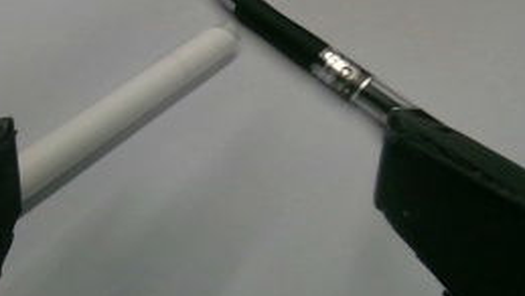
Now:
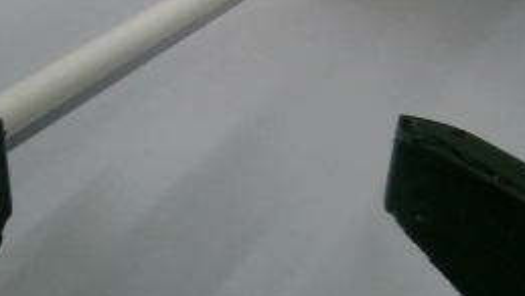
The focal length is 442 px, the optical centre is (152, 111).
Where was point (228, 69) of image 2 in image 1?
[213, 141]
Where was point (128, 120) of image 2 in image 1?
[108, 204]
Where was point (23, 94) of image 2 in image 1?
out of view
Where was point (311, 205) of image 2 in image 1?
[304, 295]
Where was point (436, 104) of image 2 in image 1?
hidden
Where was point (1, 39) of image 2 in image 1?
out of view
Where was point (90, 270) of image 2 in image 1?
out of view
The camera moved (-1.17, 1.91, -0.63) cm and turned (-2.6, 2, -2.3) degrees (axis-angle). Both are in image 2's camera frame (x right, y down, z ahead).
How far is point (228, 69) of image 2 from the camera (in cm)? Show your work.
Match in image 1: (213, 141)
Lens distortion: small
Corrected for the turn = (213, 141) rotated by (2.6, -2, 2.3) degrees = (196, 123)
Disparity in y = 123 - 69 = 54 px
Pixels from centre = 123 - 111 = 12 px
Depth = (focal length * move down - pixels from centre * move ahead) / disparity = (442 * 1.91 - 12 * (-0.63)) / 54 = (844.22 - (-7.56)) / 54 = 851.78 / 54 = 15.8 cm
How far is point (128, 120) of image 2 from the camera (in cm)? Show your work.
Match in image 1: (108, 204)
Lens distortion: small
Corrected for the turn = (108, 204) rotated by (2.6, -2, 2.3) degrees = (90, 181)
Disparity in y = 181 - 120 = 61 px
Pixels from centre = 181 - 111 = 70 px
Depth = (focal length * move down - pixels from centre * move ahead) / disparity = (442 * 1.91 - 70 * (-0.63)) / 61 = (844.22 - (-44.1)) / 61 = 888.32 / 61 = 14.6 cm
